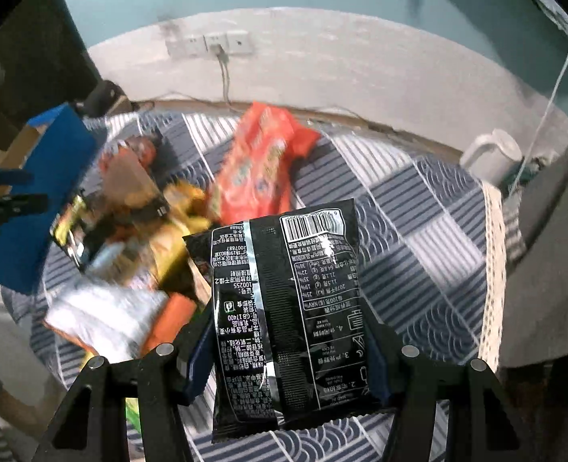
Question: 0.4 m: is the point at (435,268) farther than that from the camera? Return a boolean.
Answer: False

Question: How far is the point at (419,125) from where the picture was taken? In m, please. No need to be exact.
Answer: ~0.69 m

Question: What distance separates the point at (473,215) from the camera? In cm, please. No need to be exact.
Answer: ~23 cm

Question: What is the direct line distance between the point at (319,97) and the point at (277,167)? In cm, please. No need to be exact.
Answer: ~63 cm

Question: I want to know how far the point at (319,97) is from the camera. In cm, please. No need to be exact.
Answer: ~73 cm

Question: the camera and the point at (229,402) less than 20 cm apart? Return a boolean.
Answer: True

